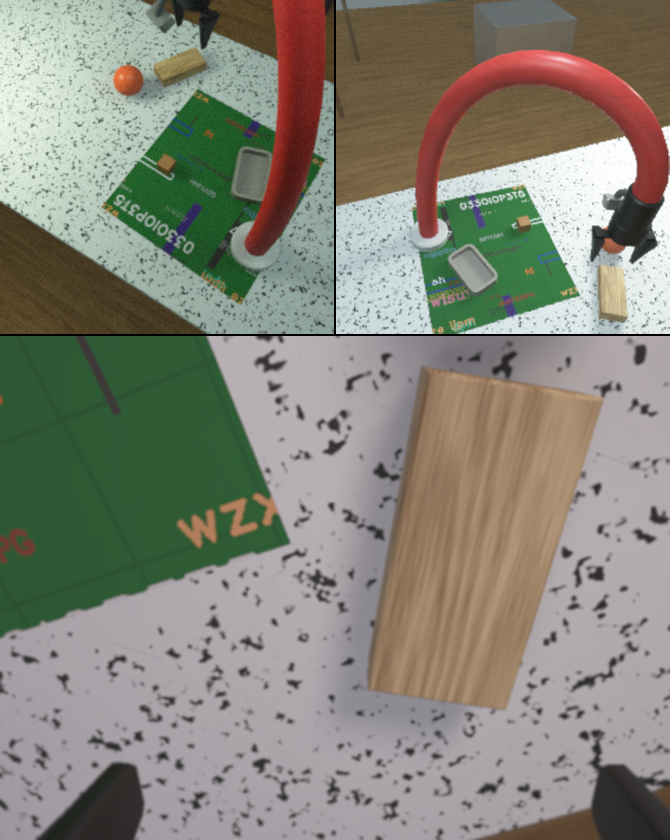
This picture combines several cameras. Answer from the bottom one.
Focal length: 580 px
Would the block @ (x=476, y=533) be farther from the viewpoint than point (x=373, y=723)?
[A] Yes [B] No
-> B
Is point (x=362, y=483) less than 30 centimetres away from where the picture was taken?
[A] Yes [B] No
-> A
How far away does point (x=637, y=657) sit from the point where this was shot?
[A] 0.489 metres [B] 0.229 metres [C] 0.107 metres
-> B
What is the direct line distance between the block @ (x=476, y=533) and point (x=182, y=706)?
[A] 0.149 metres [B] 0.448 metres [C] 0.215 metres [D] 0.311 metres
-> A
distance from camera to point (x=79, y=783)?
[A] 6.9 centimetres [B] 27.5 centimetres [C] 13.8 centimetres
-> B
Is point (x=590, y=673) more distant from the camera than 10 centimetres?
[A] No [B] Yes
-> B
